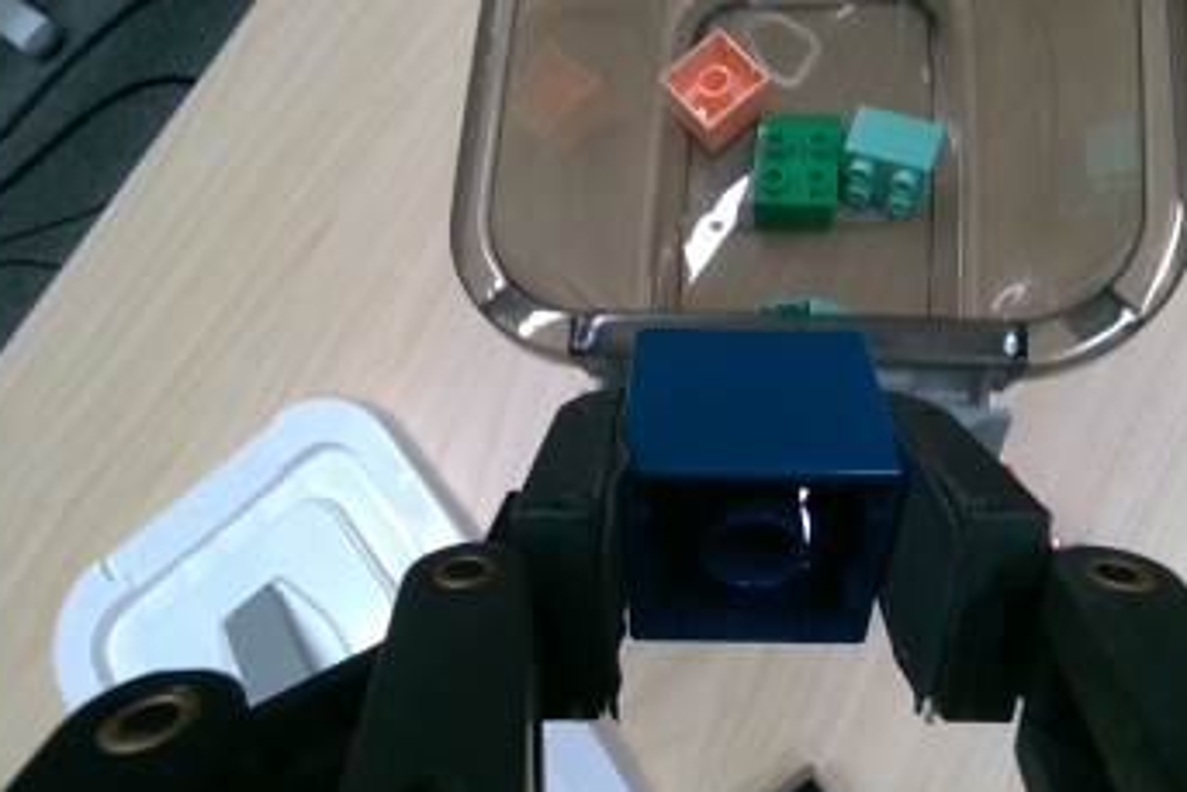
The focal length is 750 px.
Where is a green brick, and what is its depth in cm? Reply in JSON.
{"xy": [801, 136], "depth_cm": 28.9}
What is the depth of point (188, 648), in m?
0.298
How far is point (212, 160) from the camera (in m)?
0.362
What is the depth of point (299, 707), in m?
0.065
